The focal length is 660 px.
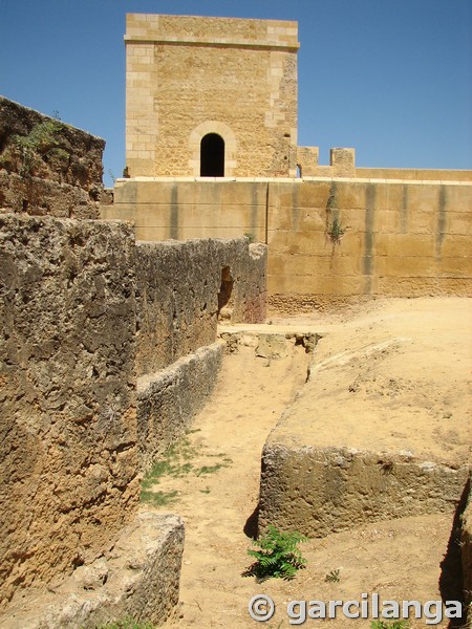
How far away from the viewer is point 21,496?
8.23 ft

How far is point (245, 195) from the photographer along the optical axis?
521 inches

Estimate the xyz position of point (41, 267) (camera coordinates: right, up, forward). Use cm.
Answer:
(-76, 18, 260)

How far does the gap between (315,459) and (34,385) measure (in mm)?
2446

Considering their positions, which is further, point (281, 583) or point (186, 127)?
point (186, 127)

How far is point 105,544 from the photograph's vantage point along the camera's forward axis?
3084mm

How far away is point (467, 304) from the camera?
1181 cm

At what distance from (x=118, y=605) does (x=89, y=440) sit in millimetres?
703

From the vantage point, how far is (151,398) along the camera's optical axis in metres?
6.45

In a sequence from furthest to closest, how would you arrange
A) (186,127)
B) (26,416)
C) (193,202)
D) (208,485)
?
(186,127) > (193,202) > (208,485) > (26,416)

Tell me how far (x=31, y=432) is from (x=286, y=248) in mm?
11156

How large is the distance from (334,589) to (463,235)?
1091cm

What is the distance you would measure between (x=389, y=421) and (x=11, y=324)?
11.0 feet

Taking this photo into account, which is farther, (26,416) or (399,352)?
(399,352)

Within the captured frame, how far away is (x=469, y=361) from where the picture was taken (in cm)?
615

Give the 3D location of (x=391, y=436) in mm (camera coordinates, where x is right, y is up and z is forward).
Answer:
(1104, -866, 4699)

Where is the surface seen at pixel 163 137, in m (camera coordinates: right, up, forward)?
(-1.72, 4.18, 15.66)

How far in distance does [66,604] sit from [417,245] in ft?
39.0

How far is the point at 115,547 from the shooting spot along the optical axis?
123 inches

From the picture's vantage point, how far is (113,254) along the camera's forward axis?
3109 millimetres

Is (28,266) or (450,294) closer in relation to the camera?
(28,266)

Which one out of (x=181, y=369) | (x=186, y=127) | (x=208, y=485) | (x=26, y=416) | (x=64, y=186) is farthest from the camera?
(x=186, y=127)

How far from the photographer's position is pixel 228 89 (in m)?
15.8
